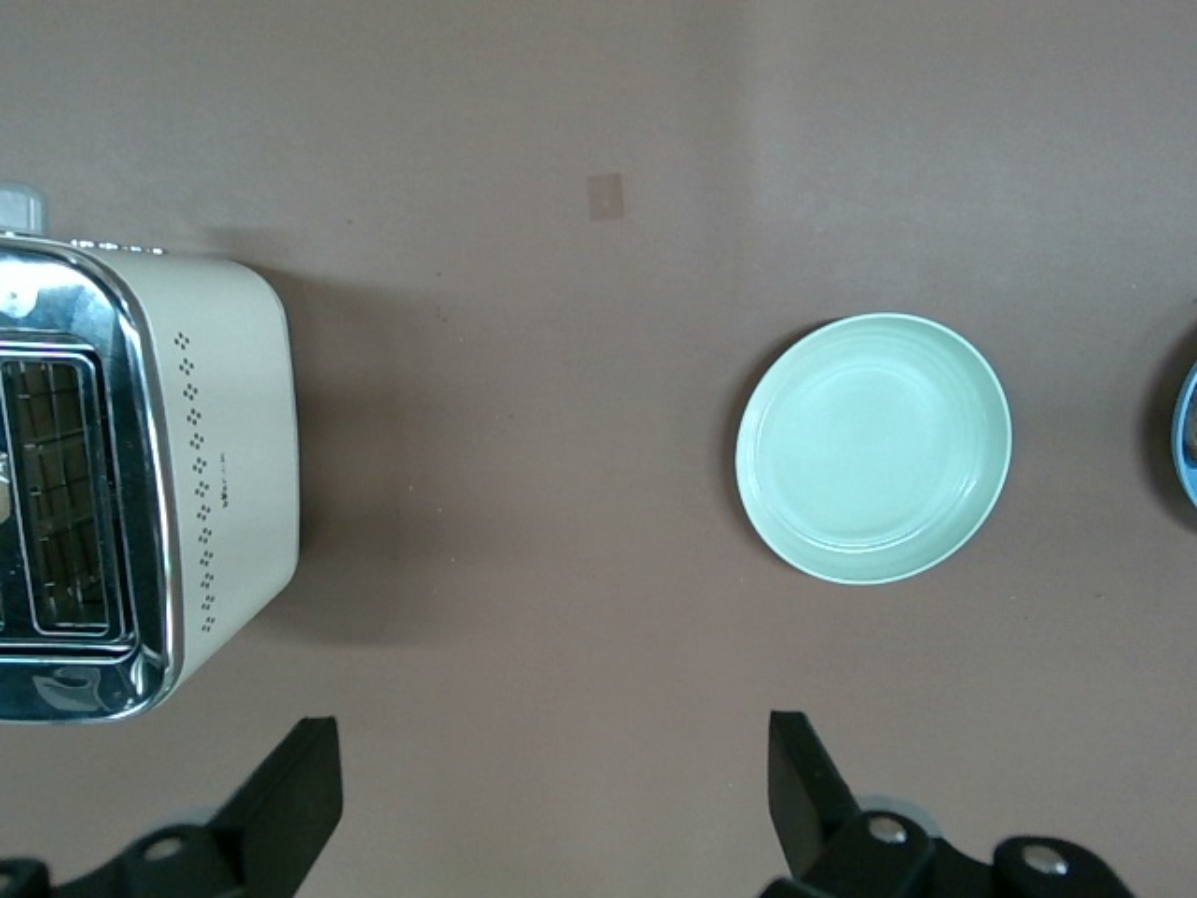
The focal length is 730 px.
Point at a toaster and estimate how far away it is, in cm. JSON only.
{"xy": [152, 449], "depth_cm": 35.0}
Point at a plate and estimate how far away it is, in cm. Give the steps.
Pixel: (874, 440)
Opposite edges: (737, 448), (1010, 448)
Span in pixels = 1010 - 737 = 273 px
Real span: about 19.8 cm
Depth = focal length * real span / span in pixels = 730 * 19.8 / 273 = 52.9 cm
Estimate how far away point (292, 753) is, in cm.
13.1
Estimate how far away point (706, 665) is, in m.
0.575
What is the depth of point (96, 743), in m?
0.582
